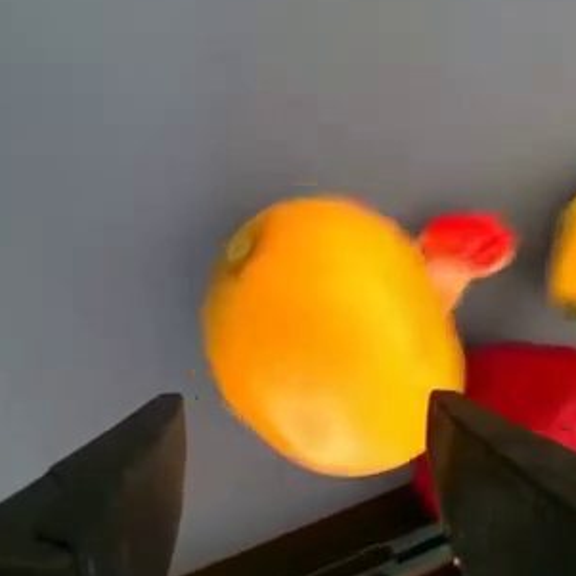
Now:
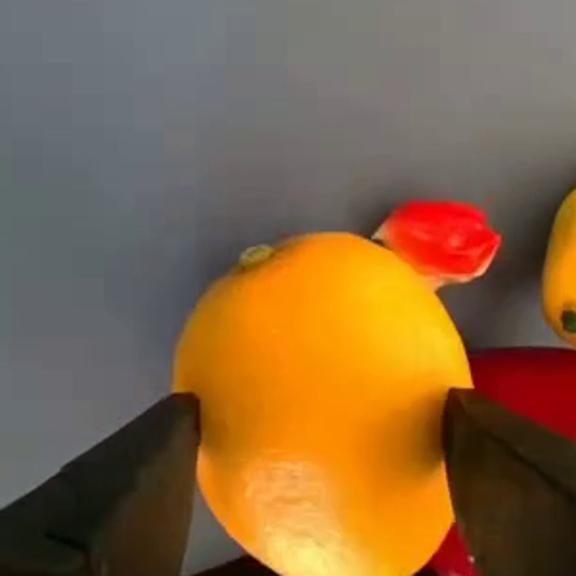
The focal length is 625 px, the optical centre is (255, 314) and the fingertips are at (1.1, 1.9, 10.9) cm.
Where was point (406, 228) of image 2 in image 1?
[434, 237]
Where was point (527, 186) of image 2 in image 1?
[536, 193]
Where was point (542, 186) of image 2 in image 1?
[547, 196]
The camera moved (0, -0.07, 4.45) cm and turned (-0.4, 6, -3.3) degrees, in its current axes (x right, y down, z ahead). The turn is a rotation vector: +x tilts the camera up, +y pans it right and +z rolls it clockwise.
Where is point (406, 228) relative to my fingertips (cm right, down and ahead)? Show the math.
In image 1: (434, 237)
Lens distortion: small
With the camera's turn undone = (434, 237) rotated by (0.4, -6, 3.3) degrees = (369, 243)
Disparity in x = 369 - 406 = -37 px
Pixels from centre = 369 - 255 = 114 px
Depth = (focal length * move right - pixels from centre * move ahead) / disparity = (625 * 0 - 114 * 4.45) / (-37) = (0 - 507.3) / (-37) = -507.3 / (-37) = 13.7 cm
Right of the camera = (x - centre x) * depth / focal length = (406 - 255) * 13.7 / 625 = 3.3 cm
Down from the camera = (y - centre y) * depth / focal length = (228 - 314) * 13.7 / 625 = -1.9 cm
Offset = (right, down, depth) - fingertips = (3.3, -1.9, 13.7) - (1.1, 1.9, 10.9) = (2.2, -3.8, 2.8) cm
Between the fingers? no
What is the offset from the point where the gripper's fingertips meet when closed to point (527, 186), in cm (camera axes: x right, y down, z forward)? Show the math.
In image 1: (536, 193)
Lens distortion: small
With the camera's turn undone = (536, 193) rotated by (0.4, -6, 3.3) degrees = (467, 207)
Disparity in x = 467 - 527 = -60 px
Pixels from centre = 467 - 255 = 212 px
Depth = (focal length * move right - pixels from centre * move ahead) / disparity = (625 * 0 - 212 * 4.45) / (-60) = (0 - 943.4) / (-60) = -943.4 / (-60) = 15.7 cm
Right of the camera = (x - centre x) * depth / focal length = (527 - 255) * 15.7 / 625 = 6.8 cm
Down from the camera = (y - centre y) * depth / focal length = (186 - 314) * 15.7 / 625 = -3.2 cm
Offset = (right, down, depth) - fingertips = (6.8, -3.2, 15.7) - (1.1, 1.9, 10.9) = (5.7, -5.1, 4.8) cm
Between the fingers? no
